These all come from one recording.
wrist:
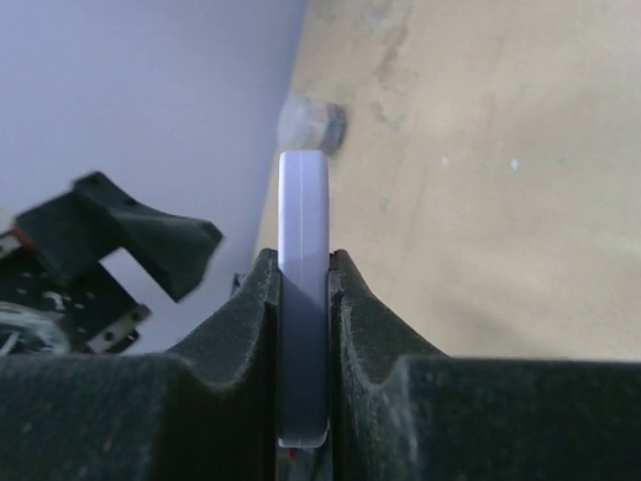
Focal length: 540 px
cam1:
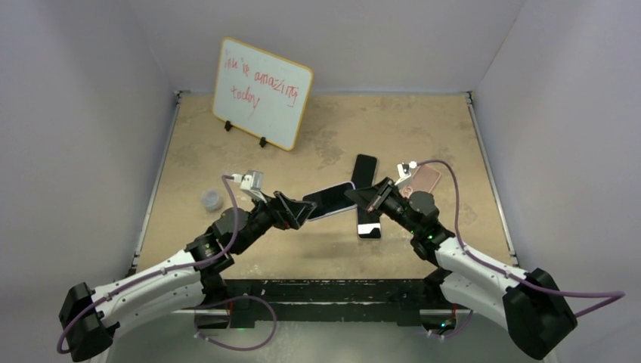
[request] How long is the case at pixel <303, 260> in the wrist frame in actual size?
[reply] 6.4 cm
